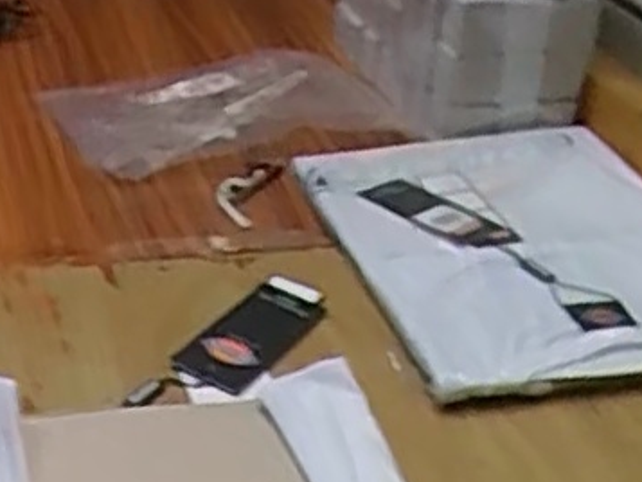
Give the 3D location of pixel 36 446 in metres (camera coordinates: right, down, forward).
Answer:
(-0.148, 0.107, 0.584)

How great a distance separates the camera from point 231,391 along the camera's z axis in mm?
657

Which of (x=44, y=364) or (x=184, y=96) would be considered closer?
(x=44, y=364)

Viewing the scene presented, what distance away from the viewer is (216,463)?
58.5 centimetres

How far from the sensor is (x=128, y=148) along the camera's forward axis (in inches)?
36.97

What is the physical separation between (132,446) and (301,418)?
9.3cm

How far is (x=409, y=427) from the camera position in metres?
0.636

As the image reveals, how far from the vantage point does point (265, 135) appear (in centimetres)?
98.9

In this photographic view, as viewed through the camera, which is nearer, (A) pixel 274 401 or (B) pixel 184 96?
(A) pixel 274 401

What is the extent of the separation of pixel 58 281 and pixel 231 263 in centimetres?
11.8

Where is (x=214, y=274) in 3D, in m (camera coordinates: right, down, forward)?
(-0.071, 0.022, 0.759)

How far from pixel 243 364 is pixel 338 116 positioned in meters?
0.406

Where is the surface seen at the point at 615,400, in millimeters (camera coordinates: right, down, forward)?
(176, 95, 680)

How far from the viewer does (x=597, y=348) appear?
0.706 metres

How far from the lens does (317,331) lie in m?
0.709

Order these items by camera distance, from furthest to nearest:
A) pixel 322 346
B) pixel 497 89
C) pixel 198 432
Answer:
pixel 497 89 → pixel 322 346 → pixel 198 432

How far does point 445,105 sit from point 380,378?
0.361 metres

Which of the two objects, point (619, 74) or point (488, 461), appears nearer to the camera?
point (488, 461)

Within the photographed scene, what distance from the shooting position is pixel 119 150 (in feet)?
3.079

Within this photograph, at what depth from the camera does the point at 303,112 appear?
3.314 ft

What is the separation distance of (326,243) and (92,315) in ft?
0.596

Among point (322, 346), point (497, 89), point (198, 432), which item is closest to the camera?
point (198, 432)

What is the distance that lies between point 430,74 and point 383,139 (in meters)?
0.096
